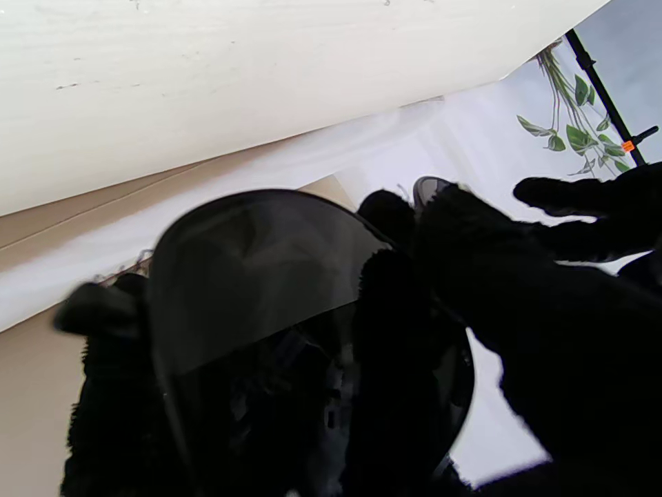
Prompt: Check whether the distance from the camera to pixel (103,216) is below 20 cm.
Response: No.

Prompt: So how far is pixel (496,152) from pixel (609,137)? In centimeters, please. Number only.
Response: 34.9

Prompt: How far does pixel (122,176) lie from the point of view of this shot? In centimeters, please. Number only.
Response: 40.2

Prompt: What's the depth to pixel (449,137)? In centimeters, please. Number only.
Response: 68.1

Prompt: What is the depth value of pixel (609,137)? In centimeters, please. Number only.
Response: 84.8

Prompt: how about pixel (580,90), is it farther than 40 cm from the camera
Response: Yes.

